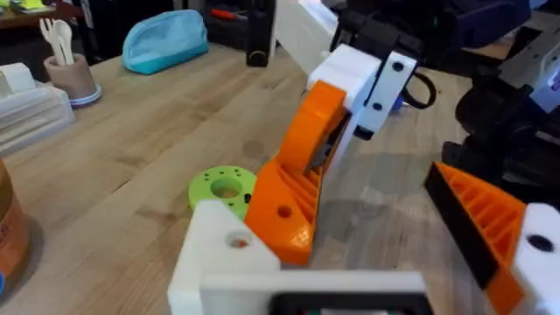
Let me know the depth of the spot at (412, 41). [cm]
22.1 centimetres
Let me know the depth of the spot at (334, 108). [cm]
18.4 centimetres
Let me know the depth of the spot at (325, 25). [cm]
26.3 centimetres
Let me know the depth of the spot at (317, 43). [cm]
27.5 centimetres
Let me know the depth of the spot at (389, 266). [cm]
34.2 centimetres
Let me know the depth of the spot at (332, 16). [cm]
27.2 centimetres
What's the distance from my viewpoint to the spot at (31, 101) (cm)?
44.5 centimetres
